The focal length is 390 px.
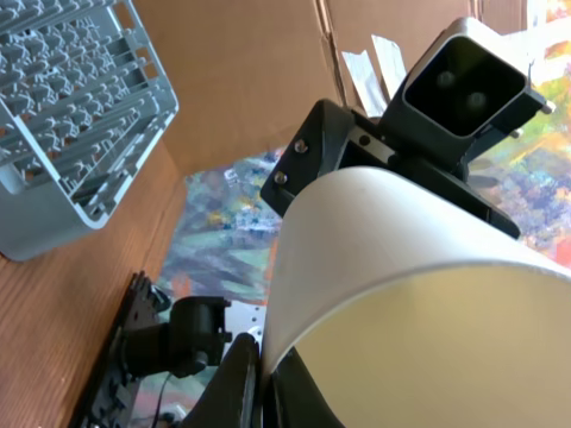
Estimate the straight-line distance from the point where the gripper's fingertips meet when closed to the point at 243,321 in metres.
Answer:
0.388

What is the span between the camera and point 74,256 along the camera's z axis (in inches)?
19.44

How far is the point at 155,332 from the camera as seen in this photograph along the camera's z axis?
471 mm

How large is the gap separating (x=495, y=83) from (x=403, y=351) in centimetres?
13.8

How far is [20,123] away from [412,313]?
36.4 cm

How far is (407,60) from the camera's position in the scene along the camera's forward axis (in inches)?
33.25

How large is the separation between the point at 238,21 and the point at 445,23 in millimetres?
428

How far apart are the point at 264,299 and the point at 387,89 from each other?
670 millimetres

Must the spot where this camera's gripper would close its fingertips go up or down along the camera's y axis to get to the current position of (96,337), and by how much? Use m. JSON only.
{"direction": "down", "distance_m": 0.128}

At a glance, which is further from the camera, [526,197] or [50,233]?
[526,197]

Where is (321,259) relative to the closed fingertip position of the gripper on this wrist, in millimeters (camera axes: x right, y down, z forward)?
(14, -24, -11)

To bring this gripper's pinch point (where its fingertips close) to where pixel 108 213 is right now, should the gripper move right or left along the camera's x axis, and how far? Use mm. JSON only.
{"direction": "left", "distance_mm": 196}

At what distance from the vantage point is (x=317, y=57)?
2.703ft

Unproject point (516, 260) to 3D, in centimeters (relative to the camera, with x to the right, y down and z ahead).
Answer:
(4.0, 0.8, 6.9)

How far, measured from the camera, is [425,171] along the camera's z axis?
0.696 feet

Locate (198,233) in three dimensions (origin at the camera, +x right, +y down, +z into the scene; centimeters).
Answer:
(-23.7, 5.3, 102.9)

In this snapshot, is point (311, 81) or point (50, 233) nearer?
point (50, 233)

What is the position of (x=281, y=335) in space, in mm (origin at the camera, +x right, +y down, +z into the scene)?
(-1, 24, 75)

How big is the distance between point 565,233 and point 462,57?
118.4 centimetres

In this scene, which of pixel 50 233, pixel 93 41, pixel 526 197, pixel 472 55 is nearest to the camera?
pixel 472 55

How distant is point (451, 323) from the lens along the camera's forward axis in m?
0.119

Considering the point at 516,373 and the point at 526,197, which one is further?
the point at 526,197

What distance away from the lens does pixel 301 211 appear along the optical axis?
119 mm

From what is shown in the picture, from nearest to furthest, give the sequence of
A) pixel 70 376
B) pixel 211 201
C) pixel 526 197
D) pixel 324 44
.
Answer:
pixel 70 376 → pixel 324 44 → pixel 211 201 → pixel 526 197

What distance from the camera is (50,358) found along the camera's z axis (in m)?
0.408

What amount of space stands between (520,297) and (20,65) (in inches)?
22.86

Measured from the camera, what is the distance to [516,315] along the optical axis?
105 millimetres
